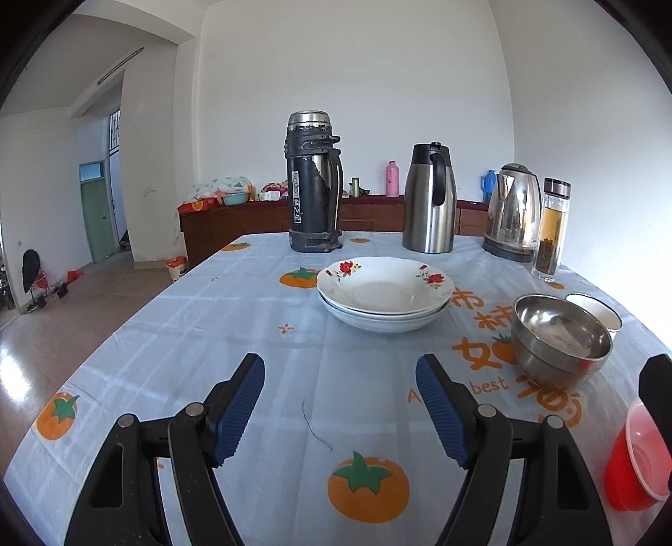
(1) Taking point <386, 347> as the closer one, how much farther is point <194, 90>? Roughly is fine. Write numbers in words.
Solution: one hundred seventy-seven centimetres
(2) Which is further off, point <337, 424> or point <162, 127>?
Solution: point <162, 127>
(3) Depth to point <307, 298>, please. Roughly is fine. Write numbers in words.
Solution: thirty-eight centimetres
(4) Depth reading at point <231, 344>? Roughly is fine. Write numbers in words.
Solution: twenty-eight centimetres
(5) How distant is point <394, 203> from point <337, 424>? Roughly is fine. Write numbers in words.
Solution: two hundred twenty-one centimetres
